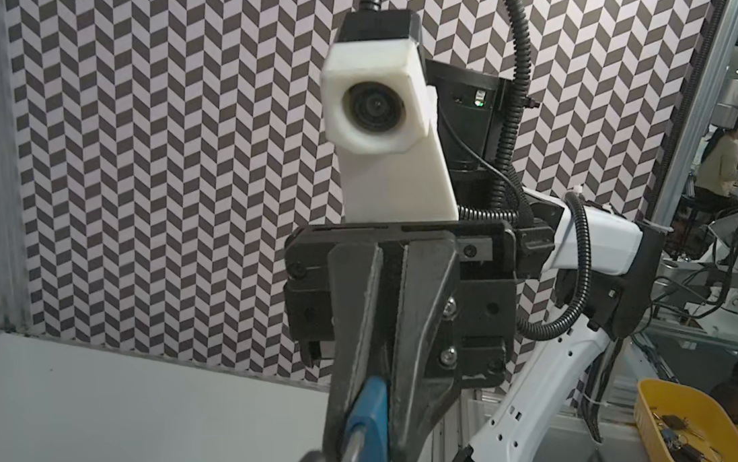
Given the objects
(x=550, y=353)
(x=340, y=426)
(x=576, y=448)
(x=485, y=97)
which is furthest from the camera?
(x=576, y=448)

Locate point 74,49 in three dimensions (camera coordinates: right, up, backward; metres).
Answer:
(-0.404, 0.239, -0.721)

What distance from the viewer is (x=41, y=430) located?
672 mm

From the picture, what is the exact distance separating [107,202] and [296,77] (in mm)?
365

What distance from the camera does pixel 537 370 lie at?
0.475 m

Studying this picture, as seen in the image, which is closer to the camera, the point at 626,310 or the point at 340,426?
the point at 340,426

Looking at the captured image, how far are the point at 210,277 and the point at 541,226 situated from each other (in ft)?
2.157

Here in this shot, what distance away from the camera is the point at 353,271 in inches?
6.57

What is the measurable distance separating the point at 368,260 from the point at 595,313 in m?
0.380

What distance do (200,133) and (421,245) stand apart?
644 mm

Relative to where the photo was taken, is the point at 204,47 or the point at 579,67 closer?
the point at 579,67

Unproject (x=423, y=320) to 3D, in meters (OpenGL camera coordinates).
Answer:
(0.019, -0.027, -0.146)

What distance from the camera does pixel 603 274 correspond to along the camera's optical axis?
1.440 ft

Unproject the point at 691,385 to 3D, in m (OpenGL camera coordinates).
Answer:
(0.843, -0.379, -1.064)

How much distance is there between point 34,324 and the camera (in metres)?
0.891

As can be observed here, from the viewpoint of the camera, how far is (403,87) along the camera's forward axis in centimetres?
13.9

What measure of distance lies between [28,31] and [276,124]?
350mm

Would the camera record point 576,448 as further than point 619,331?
Yes

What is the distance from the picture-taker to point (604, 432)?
0.742m

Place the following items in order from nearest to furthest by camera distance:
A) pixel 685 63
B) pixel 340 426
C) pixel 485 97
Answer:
pixel 340 426 → pixel 485 97 → pixel 685 63

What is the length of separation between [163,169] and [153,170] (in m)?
0.017

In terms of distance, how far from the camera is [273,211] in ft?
2.514

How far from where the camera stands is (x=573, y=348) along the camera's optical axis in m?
0.463
